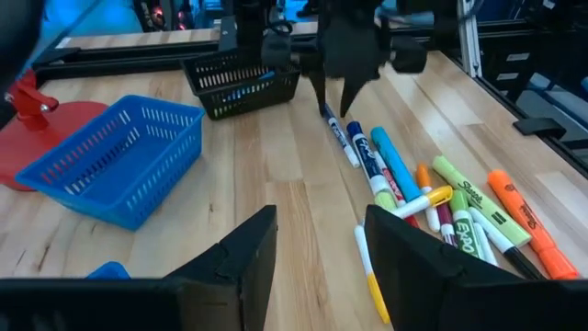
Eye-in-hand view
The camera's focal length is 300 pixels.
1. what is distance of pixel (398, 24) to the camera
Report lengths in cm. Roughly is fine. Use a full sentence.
Pixel (398, 24) appears at a camera distance of 61 cm.
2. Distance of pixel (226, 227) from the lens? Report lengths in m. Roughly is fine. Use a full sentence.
The camera is separated from pixel (226, 227) by 0.29 m.
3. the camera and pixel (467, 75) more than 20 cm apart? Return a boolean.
True
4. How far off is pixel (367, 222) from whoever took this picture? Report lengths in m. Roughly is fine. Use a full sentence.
The distance from the camera to pixel (367, 222) is 0.10 m.
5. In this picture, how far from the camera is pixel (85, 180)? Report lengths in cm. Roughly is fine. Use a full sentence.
In this image, the depth of pixel (85, 180) is roughly 32 cm.
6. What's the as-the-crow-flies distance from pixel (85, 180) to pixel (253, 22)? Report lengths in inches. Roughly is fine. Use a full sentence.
distance from pixel (85, 180) to pixel (253, 22) is roughly 14 in
